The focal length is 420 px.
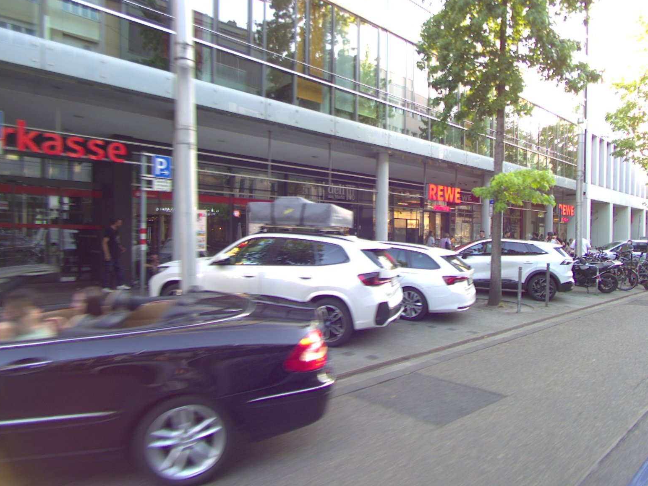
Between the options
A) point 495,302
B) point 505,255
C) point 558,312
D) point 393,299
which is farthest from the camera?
point 505,255

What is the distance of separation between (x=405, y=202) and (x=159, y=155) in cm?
1315

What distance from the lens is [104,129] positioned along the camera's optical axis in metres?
10.6

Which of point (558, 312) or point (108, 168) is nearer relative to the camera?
point (558, 312)

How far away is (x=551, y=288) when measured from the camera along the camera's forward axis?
35.3ft

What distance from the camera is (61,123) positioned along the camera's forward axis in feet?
33.1

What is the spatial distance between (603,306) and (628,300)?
1.86 m

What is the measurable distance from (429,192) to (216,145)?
7358 mm

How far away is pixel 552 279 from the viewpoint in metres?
10.8

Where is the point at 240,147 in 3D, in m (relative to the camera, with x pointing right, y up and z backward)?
(-2.46, 2.73, -12.41)

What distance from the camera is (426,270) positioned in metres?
8.04

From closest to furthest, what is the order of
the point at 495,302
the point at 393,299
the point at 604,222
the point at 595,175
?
the point at 393,299 < the point at 495,302 < the point at 595,175 < the point at 604,222

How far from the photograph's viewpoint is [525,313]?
8.88 metres

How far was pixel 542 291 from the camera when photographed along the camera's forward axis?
1093 centimetres

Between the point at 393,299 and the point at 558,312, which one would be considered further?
the point at 558,312

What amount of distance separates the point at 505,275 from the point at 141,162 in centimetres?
933

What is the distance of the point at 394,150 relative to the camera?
13117 mm

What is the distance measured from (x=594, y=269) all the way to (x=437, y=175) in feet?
22.7

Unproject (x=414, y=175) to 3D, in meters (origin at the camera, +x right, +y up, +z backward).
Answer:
(3.84, 2.77, -17.54)

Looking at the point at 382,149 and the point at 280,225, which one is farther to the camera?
the point at 382,149

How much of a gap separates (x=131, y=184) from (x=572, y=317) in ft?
36.2

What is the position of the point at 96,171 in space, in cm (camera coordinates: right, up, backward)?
(-663, 201, -1241)

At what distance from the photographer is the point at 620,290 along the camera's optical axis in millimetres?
12921
